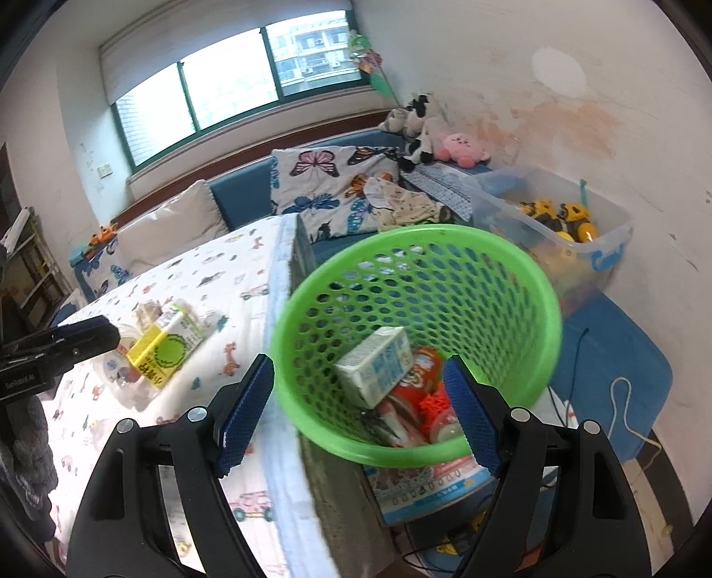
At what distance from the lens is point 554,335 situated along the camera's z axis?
0.542 feet

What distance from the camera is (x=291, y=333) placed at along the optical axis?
0.892 feet

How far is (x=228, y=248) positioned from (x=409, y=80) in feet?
4.371

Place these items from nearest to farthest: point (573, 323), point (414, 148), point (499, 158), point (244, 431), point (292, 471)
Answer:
point (244, 431)
point (292, 471)
point (573, 323)
point (499, 158)
point (414, 148)

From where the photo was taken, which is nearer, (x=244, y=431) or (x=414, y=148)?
(x=244, y=431)

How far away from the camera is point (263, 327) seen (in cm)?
31.2

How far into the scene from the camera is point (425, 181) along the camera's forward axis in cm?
106.9

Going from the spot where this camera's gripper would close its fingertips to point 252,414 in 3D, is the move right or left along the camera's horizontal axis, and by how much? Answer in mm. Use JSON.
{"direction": "left", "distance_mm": 39}

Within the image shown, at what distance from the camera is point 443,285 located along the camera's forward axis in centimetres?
35.4

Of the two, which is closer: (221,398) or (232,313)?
(221,398)

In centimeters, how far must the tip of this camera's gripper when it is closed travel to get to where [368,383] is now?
20.1

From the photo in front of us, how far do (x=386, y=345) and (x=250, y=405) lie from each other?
0.269 meters

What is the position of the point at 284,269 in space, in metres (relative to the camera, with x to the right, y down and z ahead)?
(-0.111, -0.027, 0.402)

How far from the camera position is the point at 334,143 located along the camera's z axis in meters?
1.193

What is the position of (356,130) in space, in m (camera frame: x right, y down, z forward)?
(-0.007, -0.900, 1.394)

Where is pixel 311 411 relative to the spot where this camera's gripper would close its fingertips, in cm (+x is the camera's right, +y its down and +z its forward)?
(-3.8, 6.1, 6.8)

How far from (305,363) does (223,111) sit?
2.119 meters

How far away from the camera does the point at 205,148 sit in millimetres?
1548

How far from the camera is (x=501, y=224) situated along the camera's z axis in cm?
60.7

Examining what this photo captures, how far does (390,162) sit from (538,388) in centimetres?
119.7

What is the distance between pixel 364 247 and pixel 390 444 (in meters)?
0.245

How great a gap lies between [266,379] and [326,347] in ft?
0.733

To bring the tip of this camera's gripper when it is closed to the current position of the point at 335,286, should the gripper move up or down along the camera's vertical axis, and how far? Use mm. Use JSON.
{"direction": "up", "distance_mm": 38}

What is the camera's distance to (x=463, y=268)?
31.8 cm

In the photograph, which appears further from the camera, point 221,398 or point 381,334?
point 381,334

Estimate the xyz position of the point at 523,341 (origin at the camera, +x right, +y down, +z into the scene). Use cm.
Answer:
(16.5, 5.4, 23.4)

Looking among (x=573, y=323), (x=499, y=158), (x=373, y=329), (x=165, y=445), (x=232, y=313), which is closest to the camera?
(x=165, y=445)
